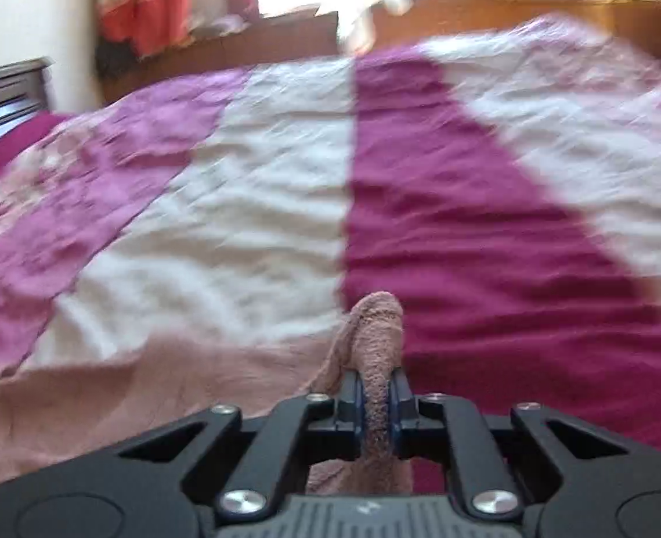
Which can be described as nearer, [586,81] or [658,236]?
[658,236]

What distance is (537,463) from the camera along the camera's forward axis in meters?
0.066

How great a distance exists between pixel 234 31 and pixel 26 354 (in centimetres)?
236.1

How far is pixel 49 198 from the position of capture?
781mm

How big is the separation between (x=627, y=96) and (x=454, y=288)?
0.645m

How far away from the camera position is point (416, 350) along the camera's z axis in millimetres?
215

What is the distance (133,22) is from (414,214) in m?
2.463

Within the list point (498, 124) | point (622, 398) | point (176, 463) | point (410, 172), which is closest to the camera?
point (176, 463)

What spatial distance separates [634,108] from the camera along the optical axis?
0.526 m

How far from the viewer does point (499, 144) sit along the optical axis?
0.461 m

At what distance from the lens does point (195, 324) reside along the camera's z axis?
0.951 ft

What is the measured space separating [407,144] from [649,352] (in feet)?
1.377

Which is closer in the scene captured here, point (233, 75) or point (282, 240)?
point (282, 240)

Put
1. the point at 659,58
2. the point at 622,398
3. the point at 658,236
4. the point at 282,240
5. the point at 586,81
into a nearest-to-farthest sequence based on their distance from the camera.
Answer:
the point at 622,398, the point at 658,236, the point at 282,240, the point at 586,81, the point at 659,58

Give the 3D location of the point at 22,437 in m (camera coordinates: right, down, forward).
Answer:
(-0.207, 0.109, 0.215)

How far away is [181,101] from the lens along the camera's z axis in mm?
1047

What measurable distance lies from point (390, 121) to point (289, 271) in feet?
1.364

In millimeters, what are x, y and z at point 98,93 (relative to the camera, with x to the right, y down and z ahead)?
(-1412, -1041, 2154)

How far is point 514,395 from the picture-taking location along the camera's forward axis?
0.176 metres

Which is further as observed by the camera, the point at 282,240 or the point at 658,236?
the point at 282,240

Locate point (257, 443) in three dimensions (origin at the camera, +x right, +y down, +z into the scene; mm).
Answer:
(-14, 32, 75)

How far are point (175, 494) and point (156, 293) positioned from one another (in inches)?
12.17

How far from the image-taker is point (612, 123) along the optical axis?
0.477 meters
